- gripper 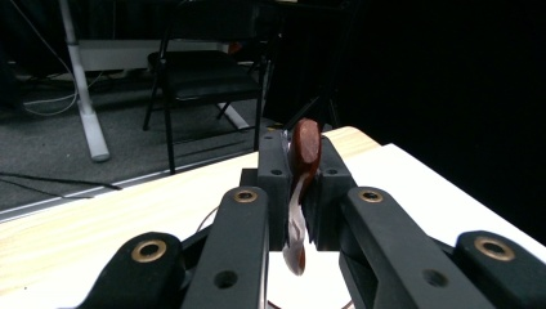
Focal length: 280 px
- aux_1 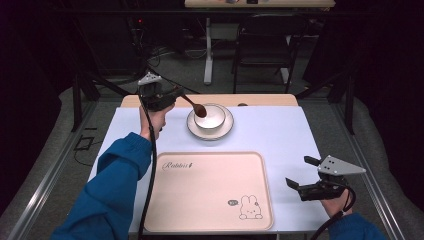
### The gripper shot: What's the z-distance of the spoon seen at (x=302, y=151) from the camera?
The spoon seen at (x=302, y=151) sits about 8.5 centimeters away.

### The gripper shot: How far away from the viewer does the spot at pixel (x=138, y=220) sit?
The camera is 33.9 centimeters from the spot at pixel (x=138, y=220).

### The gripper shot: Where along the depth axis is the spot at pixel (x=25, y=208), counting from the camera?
Around 101.0 centimeters.

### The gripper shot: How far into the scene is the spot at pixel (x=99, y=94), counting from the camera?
164.9 centimeters or so.

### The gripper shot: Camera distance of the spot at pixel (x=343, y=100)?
About 135.2 centimeters from the camera.

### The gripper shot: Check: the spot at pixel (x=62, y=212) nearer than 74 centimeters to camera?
Yes.

